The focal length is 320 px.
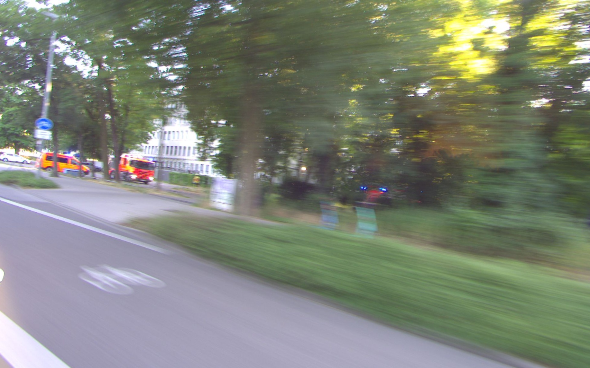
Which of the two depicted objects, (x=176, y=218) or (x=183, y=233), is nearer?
(x=183, y=233)

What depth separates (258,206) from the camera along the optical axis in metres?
13.7

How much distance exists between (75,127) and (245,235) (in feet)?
82.8

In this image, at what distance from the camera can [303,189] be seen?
18087 mm

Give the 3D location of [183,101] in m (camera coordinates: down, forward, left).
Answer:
(-1.87, 7.58, 2.63)

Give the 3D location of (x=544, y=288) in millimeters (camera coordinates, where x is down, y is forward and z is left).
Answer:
(1319, 4046, -3245)

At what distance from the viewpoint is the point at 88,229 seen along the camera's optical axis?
7.82 m

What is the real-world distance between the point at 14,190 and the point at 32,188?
0.92 metres

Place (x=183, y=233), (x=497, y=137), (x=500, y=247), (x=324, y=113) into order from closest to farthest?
(x=324, y=113) → (x=183, y=233) → (x=500, y=247) → (x=497, y=137)

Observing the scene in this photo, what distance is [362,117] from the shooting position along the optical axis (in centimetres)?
525

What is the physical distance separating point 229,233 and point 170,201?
11.8 m

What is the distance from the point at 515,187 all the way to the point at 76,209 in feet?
47.8

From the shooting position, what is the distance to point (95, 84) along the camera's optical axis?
70.1ft

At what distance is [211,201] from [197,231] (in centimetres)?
919

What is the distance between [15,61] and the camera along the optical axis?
2340 cm

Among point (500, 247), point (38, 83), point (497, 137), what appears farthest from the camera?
point (38, 83)

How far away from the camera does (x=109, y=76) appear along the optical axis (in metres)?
7.80

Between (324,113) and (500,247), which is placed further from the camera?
(500,247)

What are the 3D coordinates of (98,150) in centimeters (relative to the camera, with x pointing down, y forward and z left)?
(-312, 3086, 1876)

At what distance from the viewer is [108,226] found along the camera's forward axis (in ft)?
28.0

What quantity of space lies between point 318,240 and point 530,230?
663cm

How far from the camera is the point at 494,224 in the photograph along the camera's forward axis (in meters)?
8.91

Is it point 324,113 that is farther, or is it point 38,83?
point 38,83
